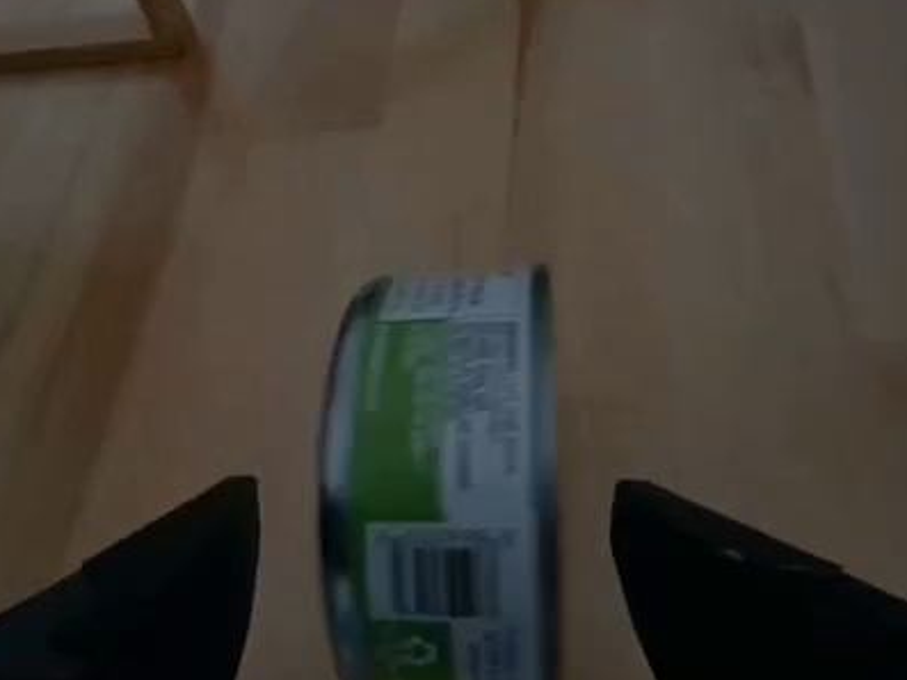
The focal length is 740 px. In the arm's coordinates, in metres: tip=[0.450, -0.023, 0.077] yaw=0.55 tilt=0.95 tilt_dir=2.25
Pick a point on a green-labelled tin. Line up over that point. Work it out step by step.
Green-labelled tin: at (444, 498)
Going straight down, the gripper lands at: (448, 519)
Error right in the image ≈ 0.001 m
Error up in the image ≈ -0.002 m
Image right, in the arm's axes = (cos(yaw), sin(yaw)) = (cos(0.55), sin(0.55)) = (0.853, 0.523)
Image up, in the arm's axes = (-sin(yaw), cos(yaw)) = (-0.523, 0.853)
Move = error right × image right + error up × image up = 0.001 × (0.853, 0.523) + (-0.002) × (-0.523, 0.853) = (0.002, -0.001) m
Target = tip + move = (0.450, -0.023) + (0.002, -0.001) = (0.452, -0.024) m
Length of the move = √(0.002² + (-0.001)²) = 0.002 m
Already lined up (within 0.02 m)? 0.002 < 0.02, so yes
